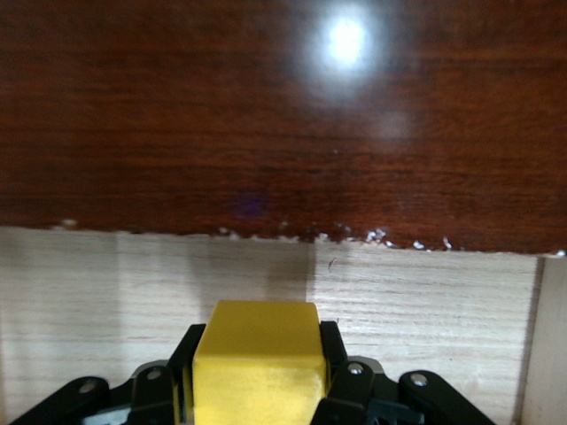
- Which object lies further away from the lens, point (196, 195) or point (387, 286)?
[A] point (196, 195)
[B] point (387, 286)
- B
- Which of these two is further from the camera: point (442, 16), point (399, 354)?
[A] point (442, 16)
[B] point (399, 354)
- B
- From this vantage point, how far off is point (406, 50)?
[A] 10.3 cm
[B] 4.8 cm
- A
